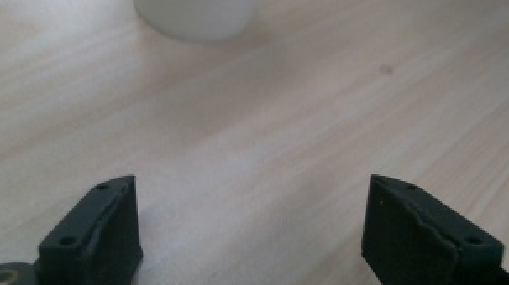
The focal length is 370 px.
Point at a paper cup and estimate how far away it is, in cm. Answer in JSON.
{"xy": [197, 5], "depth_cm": 13.7}
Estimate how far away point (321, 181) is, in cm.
13.2
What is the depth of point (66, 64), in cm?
14.1
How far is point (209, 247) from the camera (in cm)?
11.4
